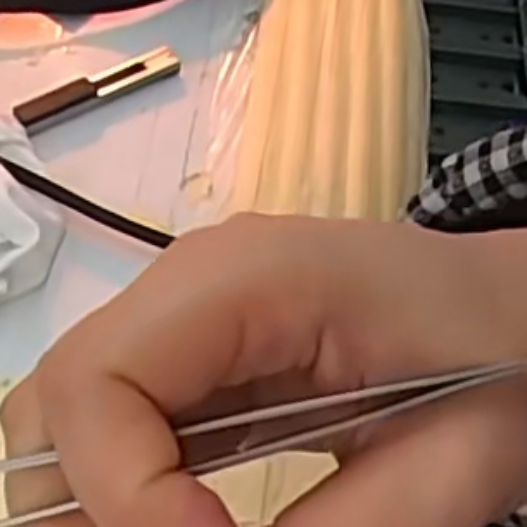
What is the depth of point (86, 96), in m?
0.387
